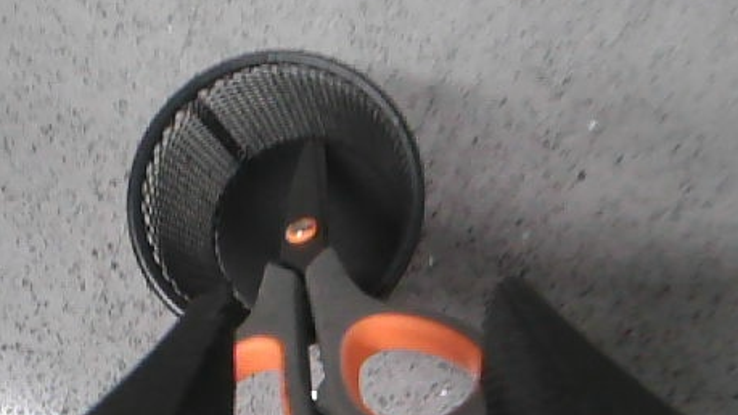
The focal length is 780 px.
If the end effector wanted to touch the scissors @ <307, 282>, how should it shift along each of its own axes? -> 1.3 cm left, 2.9 cm down, 6.6 cm forward
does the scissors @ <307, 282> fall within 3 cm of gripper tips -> no
